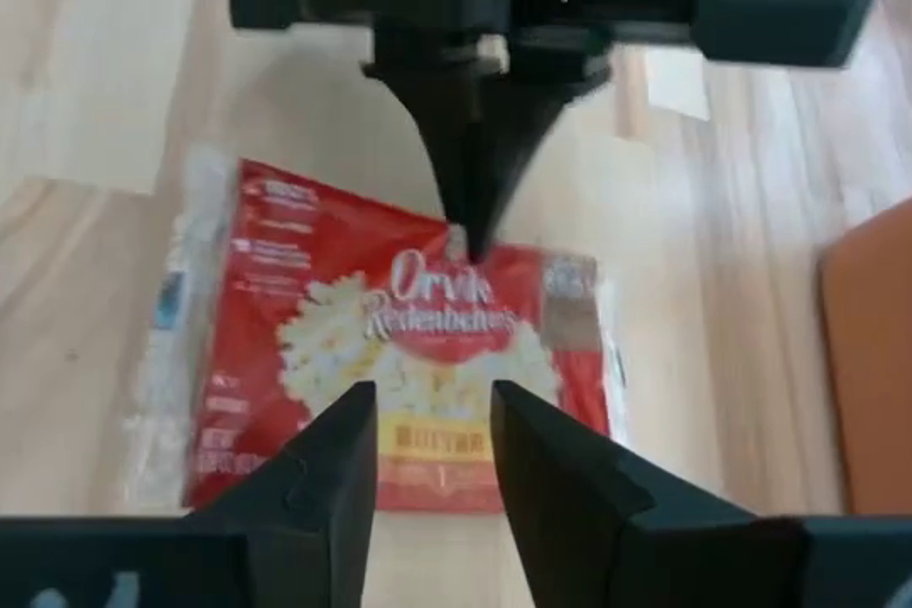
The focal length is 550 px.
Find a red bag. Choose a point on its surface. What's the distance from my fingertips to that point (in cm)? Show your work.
Where the fingertips would meet: pixel (441, 400), depth ~ 10.9 cm
Red bag: pixel (360, 303), depth ~ 20.2 cm
Forward = object depth - fingertip depth = 20.2 - 10.9 = 9.3 cm
Right of the fingertips ~ -2.1 cm
Down from the fingertips ~ -2.0 cm
Total distance = sqrt(forward**2 + right**2 + down**2) = sqrt(9.3**2 + (-2.1)**2 + (-2.0)**2) = 9.7 cm
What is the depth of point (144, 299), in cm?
18.8
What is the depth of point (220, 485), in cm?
17.4
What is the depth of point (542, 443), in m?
0.078
